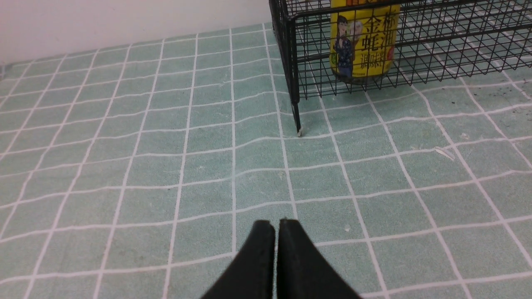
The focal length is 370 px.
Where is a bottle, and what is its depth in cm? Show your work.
Location: (363, 27)
Endpoints: (330, 42), (394, 44)
Span in the image = √((394 - 330)² + (44 - 42)²) = 64 px
True span ≈ 5.6 cm
Depth = focal length · true span / span in the image = 370 · 5.6 / 64 = 32.4 cm
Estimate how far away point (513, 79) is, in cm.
39.2
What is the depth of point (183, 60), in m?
0.491
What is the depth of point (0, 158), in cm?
37.2
